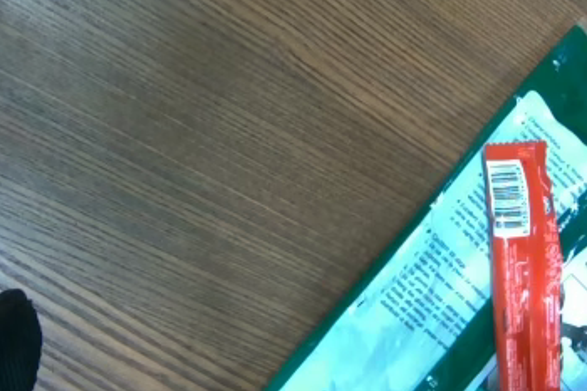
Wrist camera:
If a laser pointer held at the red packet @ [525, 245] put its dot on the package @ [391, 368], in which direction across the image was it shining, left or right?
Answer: left
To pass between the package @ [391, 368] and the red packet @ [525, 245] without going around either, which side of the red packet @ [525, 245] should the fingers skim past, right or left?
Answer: left
